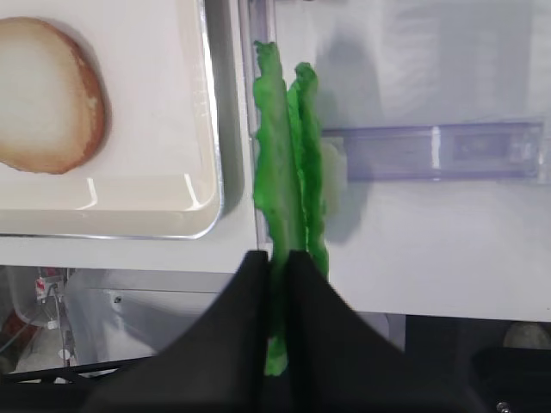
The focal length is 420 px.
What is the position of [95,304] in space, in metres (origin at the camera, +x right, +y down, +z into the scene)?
(-0.264, 0.161, 0.615)

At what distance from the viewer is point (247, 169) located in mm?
276

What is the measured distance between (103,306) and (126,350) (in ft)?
0.254

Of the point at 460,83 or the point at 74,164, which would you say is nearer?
the point at 460,83

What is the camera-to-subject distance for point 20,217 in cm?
30.2

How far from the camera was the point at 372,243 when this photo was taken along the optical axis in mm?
279

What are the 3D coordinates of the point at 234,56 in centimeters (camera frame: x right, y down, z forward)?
(-2.6, -8.3, 25.4)

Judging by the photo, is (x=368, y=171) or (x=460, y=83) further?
(x=368, y=171)

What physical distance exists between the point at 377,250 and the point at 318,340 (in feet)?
0.707

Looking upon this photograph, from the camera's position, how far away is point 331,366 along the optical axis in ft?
0.210

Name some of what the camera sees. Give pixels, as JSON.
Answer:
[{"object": "lettuce", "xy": [289, 164]}, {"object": "clear plastic holder", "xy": [440, 152]}]

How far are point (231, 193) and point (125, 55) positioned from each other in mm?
108

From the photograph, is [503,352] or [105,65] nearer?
[105,65]

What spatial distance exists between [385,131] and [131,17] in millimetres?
167

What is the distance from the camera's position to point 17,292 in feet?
3.649

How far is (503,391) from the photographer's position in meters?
0.296

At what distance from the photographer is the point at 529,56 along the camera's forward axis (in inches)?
9.05

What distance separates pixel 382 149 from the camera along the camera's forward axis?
0.257 m
